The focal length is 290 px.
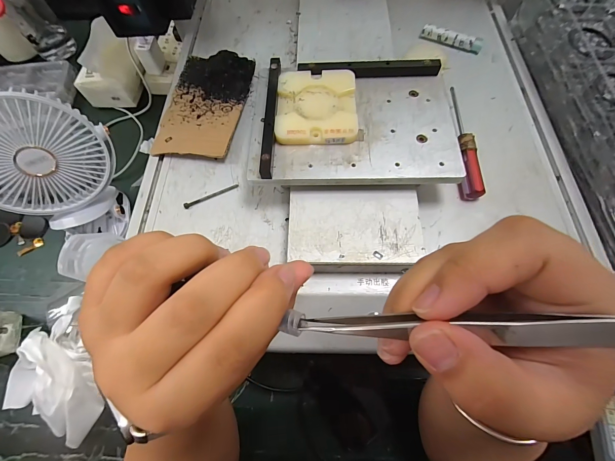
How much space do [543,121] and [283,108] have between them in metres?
0.30

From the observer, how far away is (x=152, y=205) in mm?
307

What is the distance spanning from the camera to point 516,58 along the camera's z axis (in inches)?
14.99

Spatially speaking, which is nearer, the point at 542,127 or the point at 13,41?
the point at 542,127

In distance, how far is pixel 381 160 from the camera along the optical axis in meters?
0.27

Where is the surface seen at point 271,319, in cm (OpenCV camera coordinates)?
(-1.3, 3.3, 10.7)

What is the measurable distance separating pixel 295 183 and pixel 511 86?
309 millimetres

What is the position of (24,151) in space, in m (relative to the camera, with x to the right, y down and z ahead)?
(-0.336, -0.094, 0.344)

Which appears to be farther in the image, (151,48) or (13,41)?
(13,41)

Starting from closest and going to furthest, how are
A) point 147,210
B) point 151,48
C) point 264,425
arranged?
point 147,210 < point 264,425 < point 151,48

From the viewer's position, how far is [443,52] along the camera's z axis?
0.38 m

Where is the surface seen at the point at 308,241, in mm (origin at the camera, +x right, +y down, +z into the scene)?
(1, 10, 256)

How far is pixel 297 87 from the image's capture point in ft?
0.98

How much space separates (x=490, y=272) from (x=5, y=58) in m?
0.97

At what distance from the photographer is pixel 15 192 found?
36.6 centimetres

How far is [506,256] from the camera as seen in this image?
8.9cm

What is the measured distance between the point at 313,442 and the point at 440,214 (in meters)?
0.29

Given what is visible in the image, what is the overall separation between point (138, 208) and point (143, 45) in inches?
15.85

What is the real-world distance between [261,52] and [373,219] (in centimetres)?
30.3

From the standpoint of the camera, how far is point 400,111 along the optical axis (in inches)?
11.55

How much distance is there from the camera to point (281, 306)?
0.360 ft

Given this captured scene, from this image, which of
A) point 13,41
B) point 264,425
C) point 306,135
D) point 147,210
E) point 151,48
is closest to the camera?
point 306,135

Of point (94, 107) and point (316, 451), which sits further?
point (94, 107)
